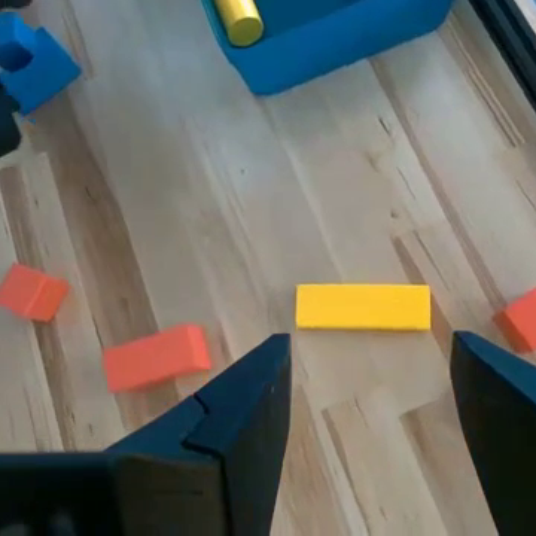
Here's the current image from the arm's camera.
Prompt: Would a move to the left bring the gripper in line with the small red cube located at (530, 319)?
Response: no

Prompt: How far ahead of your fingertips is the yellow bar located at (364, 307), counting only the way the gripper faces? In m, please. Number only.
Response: 0.199

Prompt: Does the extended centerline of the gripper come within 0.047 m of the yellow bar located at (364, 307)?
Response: no

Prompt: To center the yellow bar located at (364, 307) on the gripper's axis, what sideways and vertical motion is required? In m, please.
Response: 0.011 right, then 0.083 down

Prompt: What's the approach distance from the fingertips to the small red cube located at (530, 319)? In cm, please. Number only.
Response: 17.4

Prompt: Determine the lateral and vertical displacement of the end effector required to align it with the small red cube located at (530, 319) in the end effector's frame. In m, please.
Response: 0.114 right, then 0.079 down

